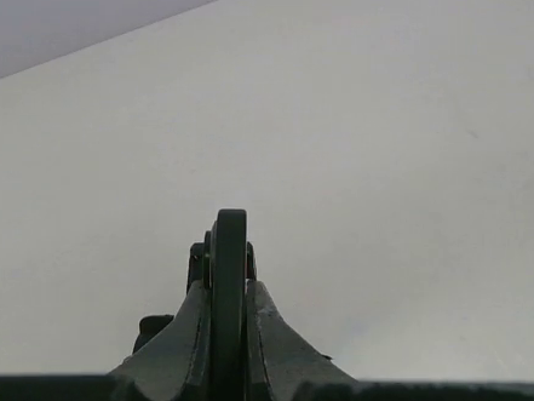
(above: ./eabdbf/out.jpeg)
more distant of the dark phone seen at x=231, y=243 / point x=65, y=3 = point x=65, y=3
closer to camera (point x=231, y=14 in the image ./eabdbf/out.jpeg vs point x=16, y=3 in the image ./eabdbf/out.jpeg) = point x=16, y=3 in the image ./eabdbf/out.jpeg
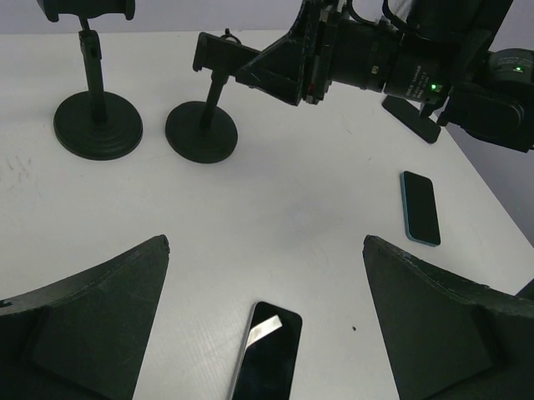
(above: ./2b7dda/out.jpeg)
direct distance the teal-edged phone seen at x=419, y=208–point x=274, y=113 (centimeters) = 32.0
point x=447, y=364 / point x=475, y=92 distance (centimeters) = 25.1
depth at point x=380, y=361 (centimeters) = 45.1
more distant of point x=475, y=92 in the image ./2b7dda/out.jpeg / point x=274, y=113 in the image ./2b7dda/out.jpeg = point x=274, y=113 in the image ./2b7dda/out.jpeg
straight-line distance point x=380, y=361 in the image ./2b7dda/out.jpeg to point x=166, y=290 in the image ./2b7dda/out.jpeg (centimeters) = 30.7
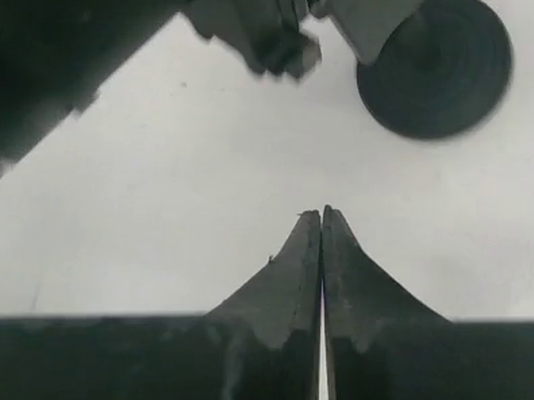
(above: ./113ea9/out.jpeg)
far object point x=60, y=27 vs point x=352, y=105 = point x=352, y=105
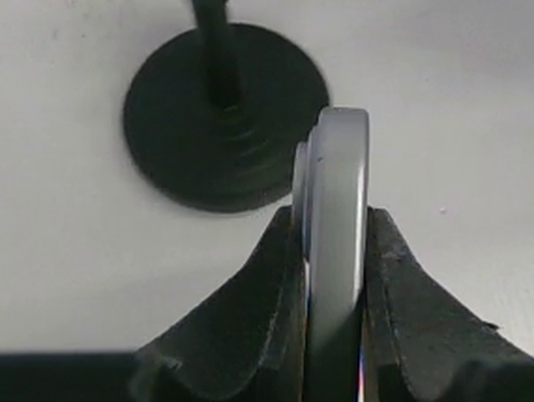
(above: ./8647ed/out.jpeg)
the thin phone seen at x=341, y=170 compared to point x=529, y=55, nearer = thin phone seen at x=341, y=170
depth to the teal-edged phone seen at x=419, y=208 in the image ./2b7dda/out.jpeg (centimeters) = 60.6
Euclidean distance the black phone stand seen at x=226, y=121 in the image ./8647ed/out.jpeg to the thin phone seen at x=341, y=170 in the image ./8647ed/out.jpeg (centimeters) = 29.2
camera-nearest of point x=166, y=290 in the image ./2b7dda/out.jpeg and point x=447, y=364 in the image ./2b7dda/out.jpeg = point x=447, y=364 in the image ./2b7dda/out.jpeg
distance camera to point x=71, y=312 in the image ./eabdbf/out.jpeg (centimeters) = 37.2
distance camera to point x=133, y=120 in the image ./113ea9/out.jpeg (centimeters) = 46.7
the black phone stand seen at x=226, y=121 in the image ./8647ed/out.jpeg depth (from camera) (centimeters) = 39.8
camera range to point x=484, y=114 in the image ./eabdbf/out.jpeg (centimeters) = 47.3
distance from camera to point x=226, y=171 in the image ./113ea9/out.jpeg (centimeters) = 42.3
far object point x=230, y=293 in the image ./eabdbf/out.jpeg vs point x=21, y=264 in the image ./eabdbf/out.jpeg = point x=21, y=264 in the image ./eabdbf/out.jpeg
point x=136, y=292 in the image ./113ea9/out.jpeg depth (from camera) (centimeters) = 43.3
